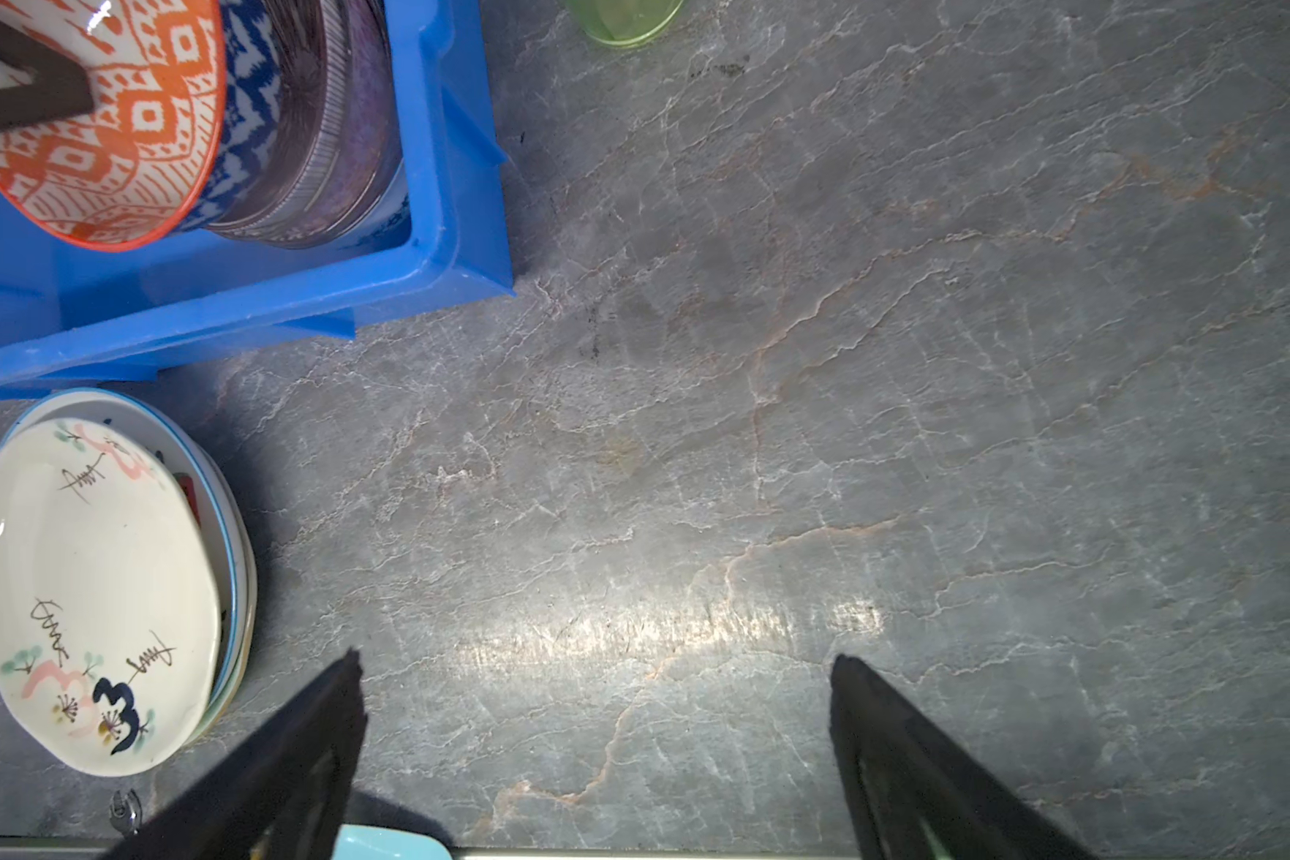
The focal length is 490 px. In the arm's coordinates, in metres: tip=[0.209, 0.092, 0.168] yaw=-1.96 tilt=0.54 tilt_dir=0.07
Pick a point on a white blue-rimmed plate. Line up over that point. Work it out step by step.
White blue-rimmed plate: at (93, 596)
Spot straight below the gripper: (670, 515)
Error right in the picture ~ -0.353 m
Error up in the picture ~ -0.057 m
Picture right, in the arm's axes = (cos(yaw), sin(yaw)) = (cos(-1.96), sin(-1.96)) = (-0.379, -0.925)
Picture up, in the arm's axes = (-sin(yaw), cos(yaw)) = (0.925, -0.379)
Move = error right * picture right + error up * picture up = -0.353 * (-0.379, -0.925) + (-0.057) * (0.925, -0.379) = (0.081, 0.348) m
Target = tip + move = (0.209, 0.092) + (0.081, 0.348) = (0.290, 0.440) m
Distance to move = sqrt(0.081**2 + 0.348**2) = 0.357 m
Lined up before the move (within 0.02 m)? 0.357 >= 0.02, so no
